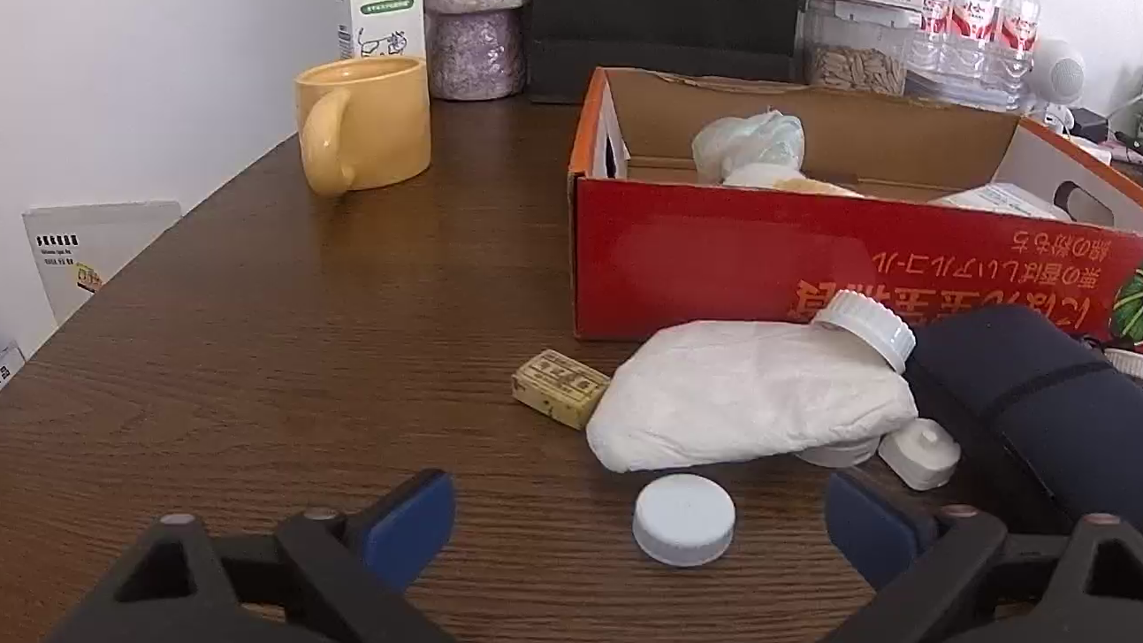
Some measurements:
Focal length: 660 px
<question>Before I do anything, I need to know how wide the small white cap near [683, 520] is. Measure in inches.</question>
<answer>~1.2 inches</answer>
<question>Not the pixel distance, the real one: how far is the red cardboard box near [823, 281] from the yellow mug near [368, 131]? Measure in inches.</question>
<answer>~12.0 inches</answer>
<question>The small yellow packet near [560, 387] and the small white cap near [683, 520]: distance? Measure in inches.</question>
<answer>~2.8 inches</answer>
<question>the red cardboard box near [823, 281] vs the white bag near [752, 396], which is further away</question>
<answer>the red cardboard box</answer>
